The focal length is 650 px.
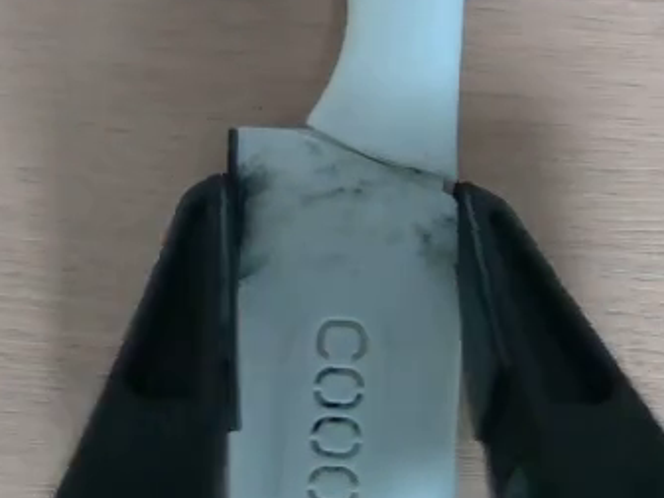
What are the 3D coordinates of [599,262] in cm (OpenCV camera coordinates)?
(5.0, 0.2, 12.4)

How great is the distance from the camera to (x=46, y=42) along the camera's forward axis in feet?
0.387

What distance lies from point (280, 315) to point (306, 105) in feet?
0.130

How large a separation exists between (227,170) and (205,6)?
0.105 ft

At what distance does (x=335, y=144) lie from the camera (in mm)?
119

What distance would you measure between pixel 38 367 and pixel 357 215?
66 millimetres

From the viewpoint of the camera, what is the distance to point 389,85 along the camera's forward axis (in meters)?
0.118

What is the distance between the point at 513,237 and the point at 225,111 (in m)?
0.057

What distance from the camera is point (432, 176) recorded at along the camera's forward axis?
0.120 metres

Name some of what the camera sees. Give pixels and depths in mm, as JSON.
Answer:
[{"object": "white knife", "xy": [349, 294], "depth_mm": 119}, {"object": "wooden counter", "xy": [8, 103], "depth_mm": 118}]

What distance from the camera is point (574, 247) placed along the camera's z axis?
0.124 metres

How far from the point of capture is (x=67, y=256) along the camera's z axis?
11.9 cm

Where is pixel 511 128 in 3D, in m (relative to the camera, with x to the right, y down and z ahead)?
(0.034, -0.023, 0.123)

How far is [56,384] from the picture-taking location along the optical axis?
120 mm

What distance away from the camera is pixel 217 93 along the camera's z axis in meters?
0.120
